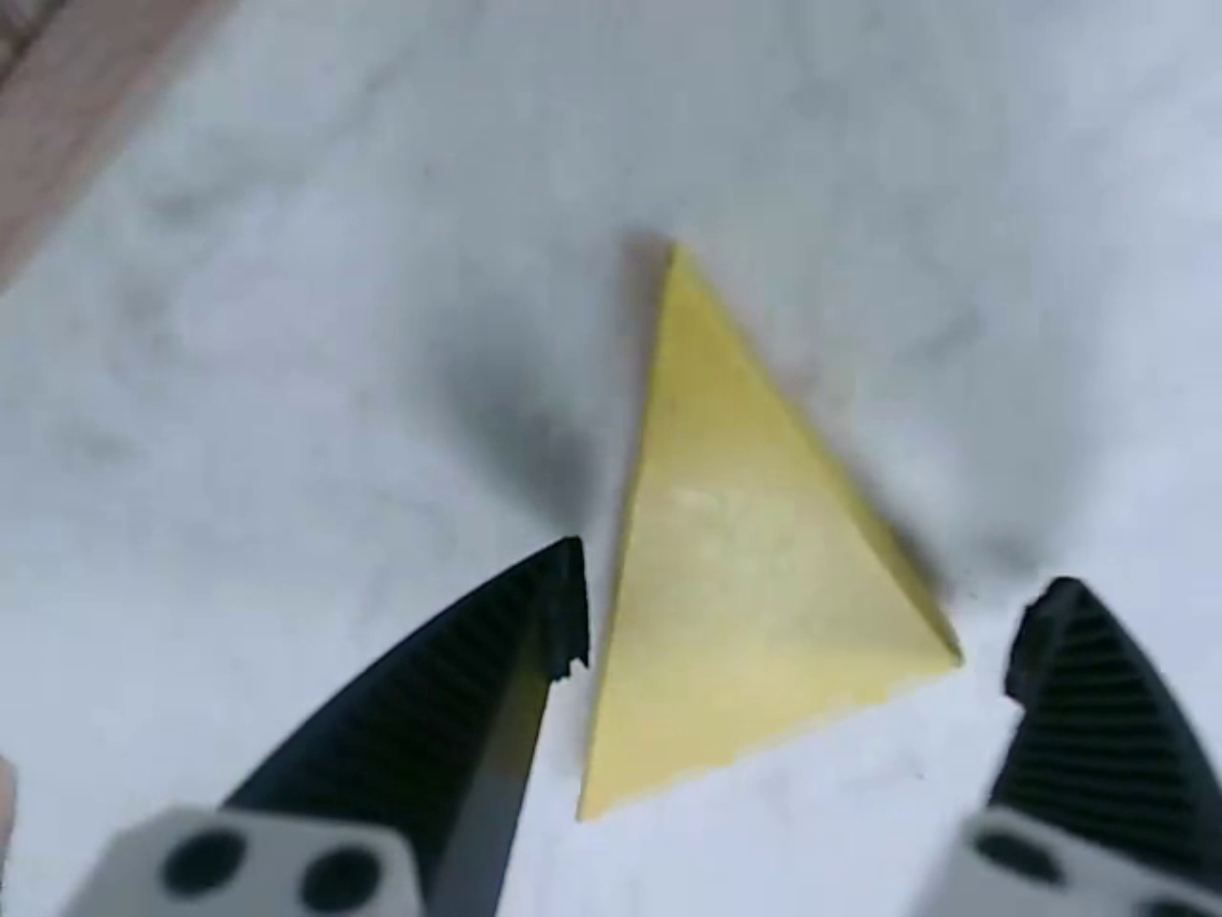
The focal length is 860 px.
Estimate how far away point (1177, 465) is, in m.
0.12
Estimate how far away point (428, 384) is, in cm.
13.1
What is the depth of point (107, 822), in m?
0.18
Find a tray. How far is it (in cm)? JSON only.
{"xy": [60, 98], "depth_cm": 11.3}
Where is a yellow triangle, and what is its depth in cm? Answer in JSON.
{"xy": [757, 574], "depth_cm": 13.4}
